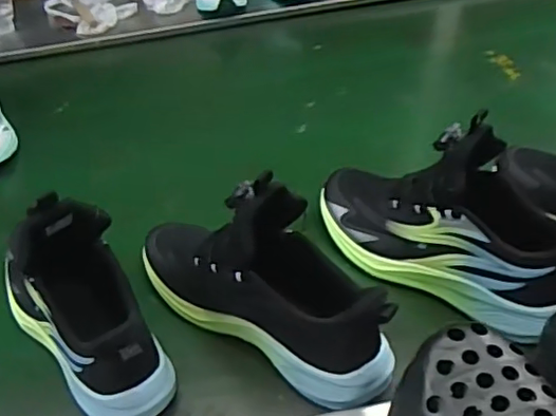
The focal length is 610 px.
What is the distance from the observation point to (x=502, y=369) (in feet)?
1.255

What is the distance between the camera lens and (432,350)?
40.3 centimetres

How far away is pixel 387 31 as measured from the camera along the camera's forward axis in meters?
1.112

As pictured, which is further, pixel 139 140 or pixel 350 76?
pixel 350 76

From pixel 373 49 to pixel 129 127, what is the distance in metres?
0.434

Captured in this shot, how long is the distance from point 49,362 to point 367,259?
0.332 m

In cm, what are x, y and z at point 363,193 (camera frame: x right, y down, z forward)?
(8.7, -1.4, 65.3)

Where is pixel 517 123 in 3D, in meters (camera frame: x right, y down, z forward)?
(0.307, -0.108, 0.839)

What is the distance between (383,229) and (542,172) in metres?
0.194

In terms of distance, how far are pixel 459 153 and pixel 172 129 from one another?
0.468m

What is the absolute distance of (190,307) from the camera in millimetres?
598

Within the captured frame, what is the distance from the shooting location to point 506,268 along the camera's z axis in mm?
551

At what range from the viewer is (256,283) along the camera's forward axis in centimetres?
49.6

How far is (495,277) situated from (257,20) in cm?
72.1

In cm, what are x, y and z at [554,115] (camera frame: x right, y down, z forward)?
(35.9, -11.8, 85.5)

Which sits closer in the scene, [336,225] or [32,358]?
[32,358]

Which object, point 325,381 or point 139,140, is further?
point 139,140

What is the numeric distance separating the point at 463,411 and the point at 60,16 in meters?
0.994

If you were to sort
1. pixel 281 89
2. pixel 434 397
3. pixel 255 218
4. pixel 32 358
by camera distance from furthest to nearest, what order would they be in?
pixel 281 89 > pixel 32 358 > pixel 255 218 > pixel 434 397

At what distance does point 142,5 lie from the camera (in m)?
1.119

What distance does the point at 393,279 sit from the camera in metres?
0.633

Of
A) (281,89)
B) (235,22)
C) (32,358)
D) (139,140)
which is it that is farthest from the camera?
(235,22)

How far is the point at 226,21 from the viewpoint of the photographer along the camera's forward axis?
1.117 metres
